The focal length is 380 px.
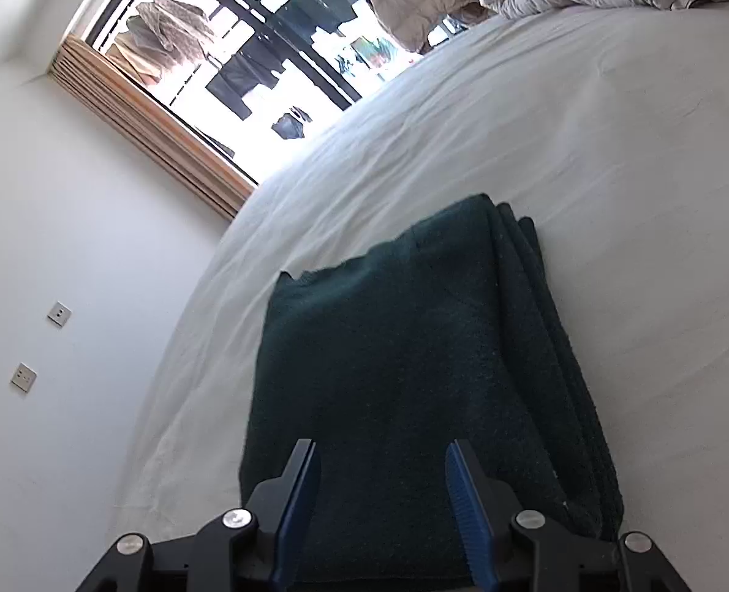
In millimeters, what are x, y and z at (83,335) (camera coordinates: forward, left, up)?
(1234, 1169, -111)

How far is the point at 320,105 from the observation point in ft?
10.36

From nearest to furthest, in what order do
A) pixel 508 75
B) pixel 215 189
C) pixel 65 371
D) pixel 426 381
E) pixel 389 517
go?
pixel 389 517
pixel 426 381
pixel 508 75
pixel 65 371
pixel 215 189

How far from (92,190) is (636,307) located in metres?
2.24

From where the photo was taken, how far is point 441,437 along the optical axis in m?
0.16

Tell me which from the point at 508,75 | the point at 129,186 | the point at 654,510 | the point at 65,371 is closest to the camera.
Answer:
the point at 654,510

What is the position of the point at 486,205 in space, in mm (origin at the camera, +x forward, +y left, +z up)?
(245, -82, 64)

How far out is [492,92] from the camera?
0.46 m

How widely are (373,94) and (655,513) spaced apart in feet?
4.38

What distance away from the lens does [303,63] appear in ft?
6.50

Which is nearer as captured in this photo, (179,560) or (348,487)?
(179,560)

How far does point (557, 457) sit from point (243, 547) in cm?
11.9

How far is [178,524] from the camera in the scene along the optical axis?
30.7 cm

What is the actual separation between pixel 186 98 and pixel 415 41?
7.579ft

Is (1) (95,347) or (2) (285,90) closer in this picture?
(1) (95,347)

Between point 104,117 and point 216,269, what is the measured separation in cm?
194.9

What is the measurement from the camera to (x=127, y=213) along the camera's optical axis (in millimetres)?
1720

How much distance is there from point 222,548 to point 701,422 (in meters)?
0.17

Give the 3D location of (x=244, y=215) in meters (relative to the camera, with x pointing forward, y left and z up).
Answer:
(1.159, 0.387, 0.267)

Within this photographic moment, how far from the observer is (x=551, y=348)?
0.15m

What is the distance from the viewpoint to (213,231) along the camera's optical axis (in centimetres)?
218.6

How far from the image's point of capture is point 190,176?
211.1 cm

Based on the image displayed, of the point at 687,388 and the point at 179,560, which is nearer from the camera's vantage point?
the point at 179,560
